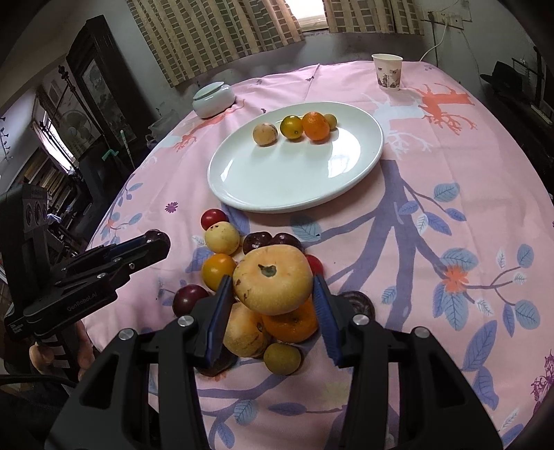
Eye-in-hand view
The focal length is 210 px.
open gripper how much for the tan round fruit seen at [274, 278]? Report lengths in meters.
0.044 meters
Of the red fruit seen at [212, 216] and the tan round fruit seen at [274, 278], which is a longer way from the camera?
The red fruit
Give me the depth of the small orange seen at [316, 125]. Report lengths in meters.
0.275 meters
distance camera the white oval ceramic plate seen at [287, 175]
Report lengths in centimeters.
28.0 centimeters
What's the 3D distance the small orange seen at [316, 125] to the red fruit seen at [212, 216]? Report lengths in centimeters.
18.9 centimeters
